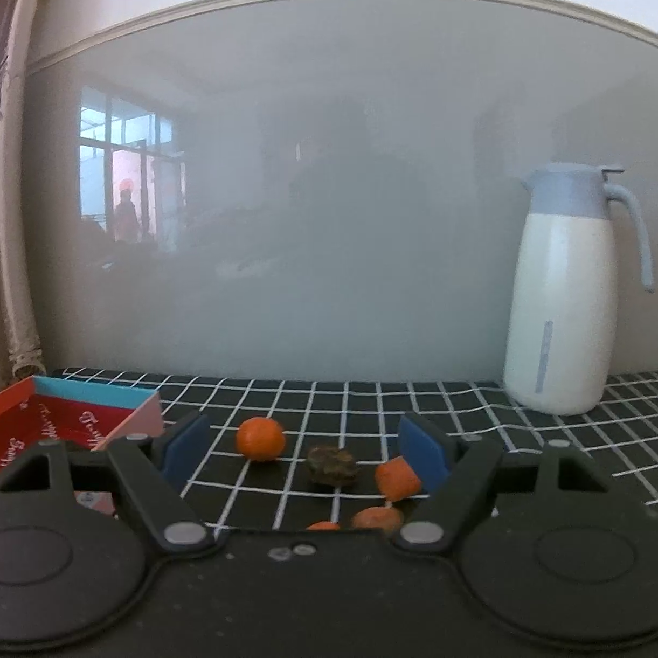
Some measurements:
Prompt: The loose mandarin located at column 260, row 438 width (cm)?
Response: 4.2 centimeters

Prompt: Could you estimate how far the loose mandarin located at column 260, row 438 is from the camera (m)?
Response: Maybe 0.315 meters.

